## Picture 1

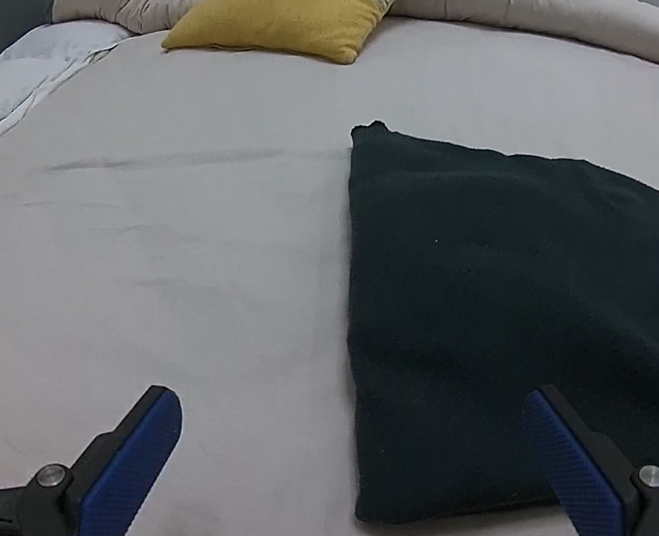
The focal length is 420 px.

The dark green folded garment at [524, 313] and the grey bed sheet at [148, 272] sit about 23.0 cm from each other.
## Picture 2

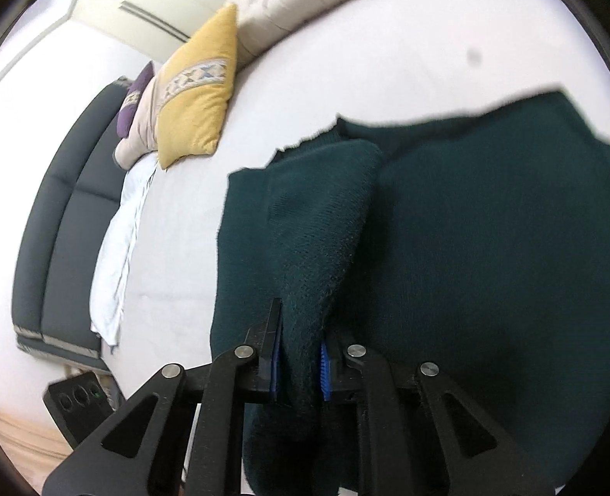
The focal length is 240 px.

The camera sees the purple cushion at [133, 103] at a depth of 73.3 cm.
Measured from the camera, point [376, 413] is 5.1 cm away.
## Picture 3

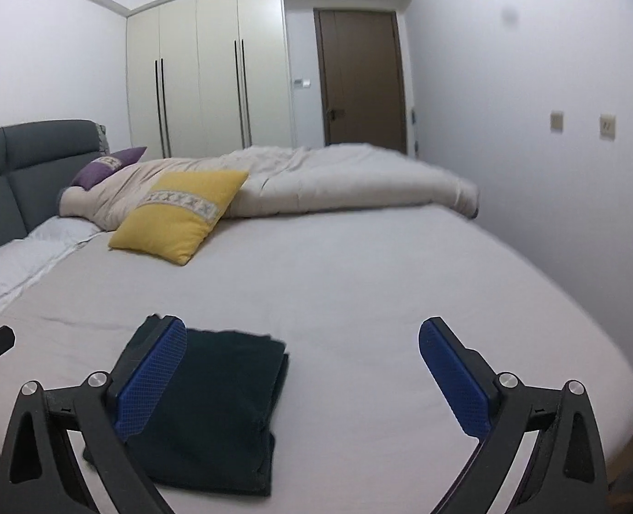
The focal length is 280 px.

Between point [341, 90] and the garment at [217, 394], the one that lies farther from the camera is point [341, 90].
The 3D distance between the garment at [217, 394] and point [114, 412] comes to 26.4 cm.
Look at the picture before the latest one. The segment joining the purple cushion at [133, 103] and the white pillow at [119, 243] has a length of 65.2 cm.
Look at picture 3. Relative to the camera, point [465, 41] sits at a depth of 129.5 cm.
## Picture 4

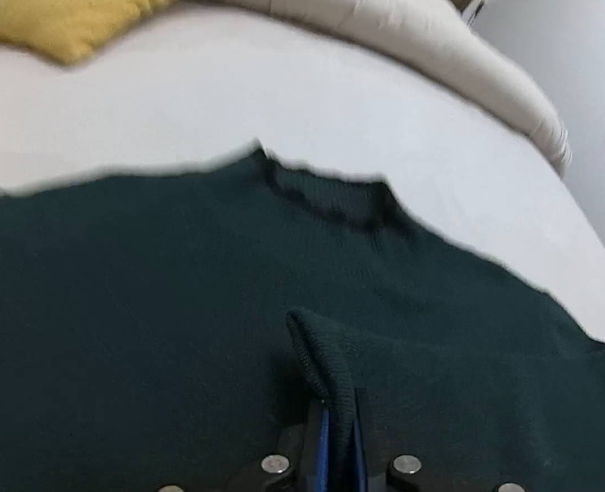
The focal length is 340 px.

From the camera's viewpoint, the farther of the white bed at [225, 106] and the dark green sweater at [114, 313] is the white bed.
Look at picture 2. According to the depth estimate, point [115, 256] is 75.8 cm from the camera.
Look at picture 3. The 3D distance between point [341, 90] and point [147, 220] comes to 230.3 cm.
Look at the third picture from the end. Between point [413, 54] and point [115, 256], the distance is 110.6 cm.
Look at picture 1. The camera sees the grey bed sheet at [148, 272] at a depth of 26.0 cm.
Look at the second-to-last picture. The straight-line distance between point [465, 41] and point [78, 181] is 245.5 cm.
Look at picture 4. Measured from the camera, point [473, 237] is 25.7 cm away.
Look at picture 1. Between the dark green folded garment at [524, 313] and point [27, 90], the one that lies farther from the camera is point [27, 90].
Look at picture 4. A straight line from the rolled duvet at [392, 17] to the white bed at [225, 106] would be 42.2 cm long.
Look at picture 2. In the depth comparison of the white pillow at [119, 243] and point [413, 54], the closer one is point [413, 54].
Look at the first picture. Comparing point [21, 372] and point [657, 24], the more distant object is point [657, 24].
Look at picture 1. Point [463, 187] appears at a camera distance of 24.0 cm.
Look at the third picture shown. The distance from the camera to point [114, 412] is 5.6 cm.
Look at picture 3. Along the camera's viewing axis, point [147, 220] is 75.3 cm out.
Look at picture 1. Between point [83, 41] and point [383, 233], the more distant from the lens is point [83, 41].
